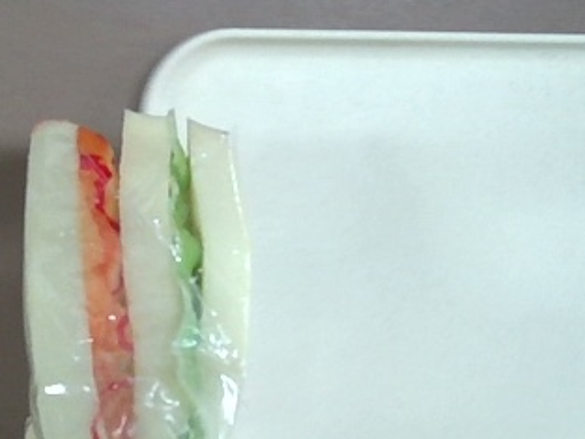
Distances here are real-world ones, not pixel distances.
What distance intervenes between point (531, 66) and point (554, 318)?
11.2 cm

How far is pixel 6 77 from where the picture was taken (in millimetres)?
275

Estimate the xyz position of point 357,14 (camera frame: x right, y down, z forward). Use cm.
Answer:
(2.5, -8.1, 29.6)

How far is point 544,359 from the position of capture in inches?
13.27

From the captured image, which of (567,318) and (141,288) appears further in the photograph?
(567,318)

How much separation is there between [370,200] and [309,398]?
0.09 meters

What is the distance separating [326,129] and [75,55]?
0.10 meters

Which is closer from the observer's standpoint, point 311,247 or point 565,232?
point 311,247

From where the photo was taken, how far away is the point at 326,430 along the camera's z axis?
32.2 cm

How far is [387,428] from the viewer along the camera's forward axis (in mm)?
328

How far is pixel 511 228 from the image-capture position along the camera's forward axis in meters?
0.32

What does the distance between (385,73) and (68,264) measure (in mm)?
186

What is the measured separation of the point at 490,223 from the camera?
0.32 meters

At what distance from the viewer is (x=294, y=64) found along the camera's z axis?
29.2 centimetres

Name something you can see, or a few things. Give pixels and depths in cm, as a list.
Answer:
- wrapped sandwich (133, 363): 13.5 cm

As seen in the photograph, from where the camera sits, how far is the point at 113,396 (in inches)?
5.15

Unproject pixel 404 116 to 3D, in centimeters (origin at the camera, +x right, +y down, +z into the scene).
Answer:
(4.5, -4.1, 30.5)

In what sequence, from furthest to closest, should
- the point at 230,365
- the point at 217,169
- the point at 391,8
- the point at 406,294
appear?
the point at 406,294 → the point at 391,8 → the point at 217,169 → the point at 230,365
